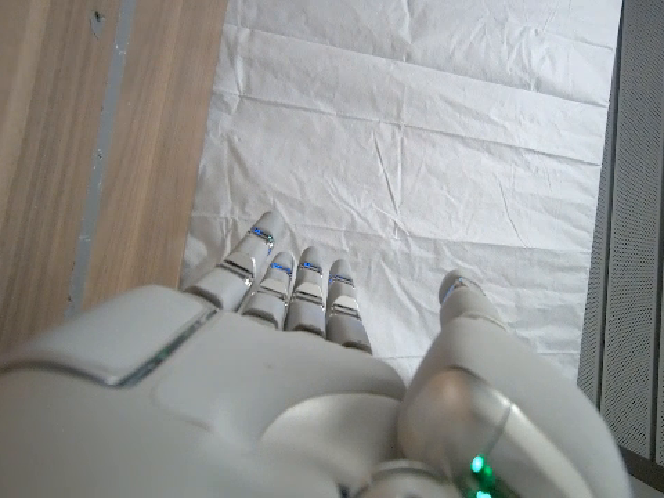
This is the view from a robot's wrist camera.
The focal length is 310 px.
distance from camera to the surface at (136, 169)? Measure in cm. 32.4cm.
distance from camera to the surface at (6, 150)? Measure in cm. 18.1cm.
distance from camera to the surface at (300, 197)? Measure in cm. 53.2cm.
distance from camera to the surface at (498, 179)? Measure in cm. 60.5cm.
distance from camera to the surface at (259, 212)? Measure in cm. 51.8cm.
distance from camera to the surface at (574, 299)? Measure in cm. 63.6cm.
